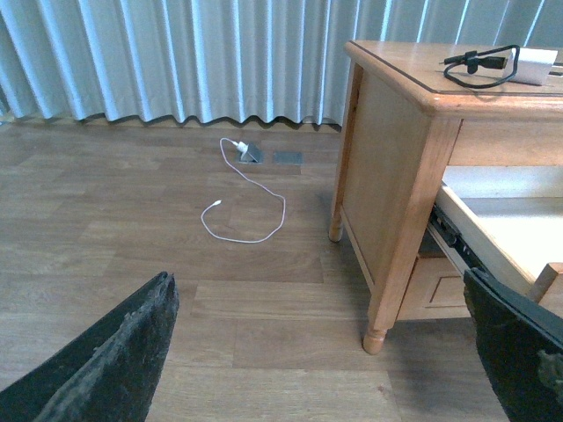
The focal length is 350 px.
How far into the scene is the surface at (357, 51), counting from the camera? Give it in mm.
661
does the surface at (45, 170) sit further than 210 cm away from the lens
No.
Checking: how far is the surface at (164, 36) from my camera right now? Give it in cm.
154.7
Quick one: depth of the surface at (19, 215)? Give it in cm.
109.9
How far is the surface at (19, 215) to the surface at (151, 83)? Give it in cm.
89.8
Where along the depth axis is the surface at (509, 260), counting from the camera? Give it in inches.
13.9
